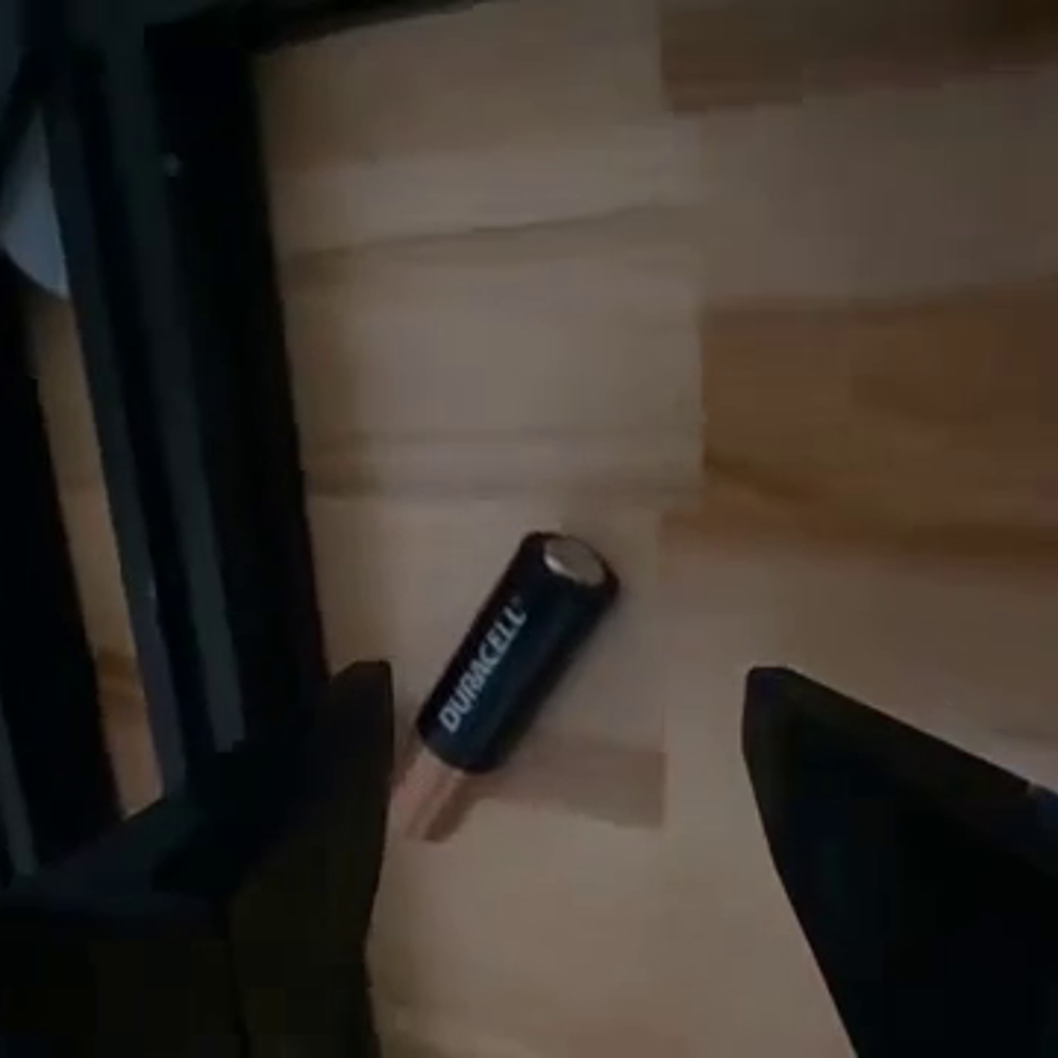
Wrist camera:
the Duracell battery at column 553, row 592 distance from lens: 12.0 centimeters
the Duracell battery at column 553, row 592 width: 1.3 centimeters
